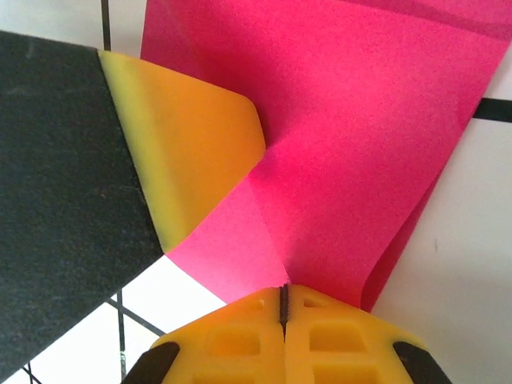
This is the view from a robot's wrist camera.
In 3D, how far are the fingertips from the pink paper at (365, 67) in millimetres? 64
